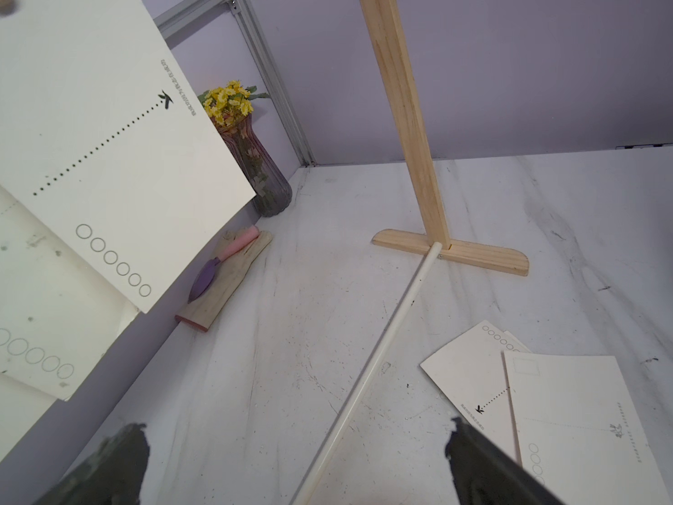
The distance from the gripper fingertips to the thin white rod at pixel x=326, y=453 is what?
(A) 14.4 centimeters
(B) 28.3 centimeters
(B) 28.3 centimeters
